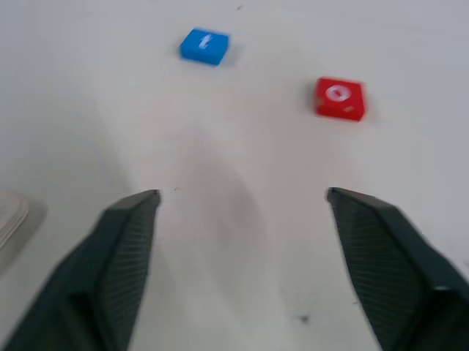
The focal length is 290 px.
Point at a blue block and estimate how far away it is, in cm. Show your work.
Pixel: (206, 47)
Edges: (183, 41), (225, 51)
Apparent size = sqrt((225 - 183)^2 + (51 - 41)^2) = 43 px
Actual size: about 3.5 cm
Depth = focal length * actual size / apparent size = 290 * 3.5 / 43 = 23.6 cm
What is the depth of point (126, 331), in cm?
7.0
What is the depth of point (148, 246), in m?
0.087
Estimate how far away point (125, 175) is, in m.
0.165
